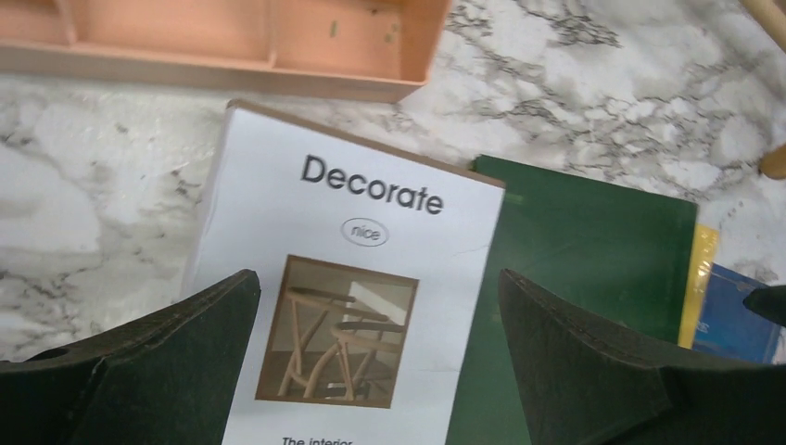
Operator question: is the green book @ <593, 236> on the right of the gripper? Yes.
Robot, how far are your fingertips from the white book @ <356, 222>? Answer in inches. 2.8
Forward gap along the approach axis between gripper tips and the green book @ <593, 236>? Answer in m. 0.079
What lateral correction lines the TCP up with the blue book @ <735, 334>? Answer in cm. 24.7 right
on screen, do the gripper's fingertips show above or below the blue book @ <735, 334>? Above.
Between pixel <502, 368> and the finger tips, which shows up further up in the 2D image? The finger tips.
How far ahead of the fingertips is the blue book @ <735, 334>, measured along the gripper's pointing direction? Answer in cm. 3.9
